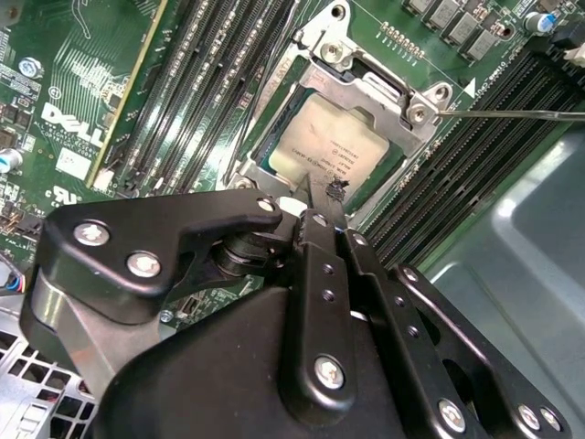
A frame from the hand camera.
Query: From the viewpoint of this shot, is the spot at pixel (357, 315) under 6 cm away?
Result: no
Query: Tell me which of the spot at pixel (446, 195) and the spot at pixel (351, 411) is more distant from the lens.
Result: the spot at pixel (446, 195)
Query: How long would a straight line from the spot at pixel (307, 301) to the spot at pixel (526, 133) be?
Result: 14.8 cm
Query: Estimate the camera's range to the spot at pixel (307, 301).
Result: 7.7 cm
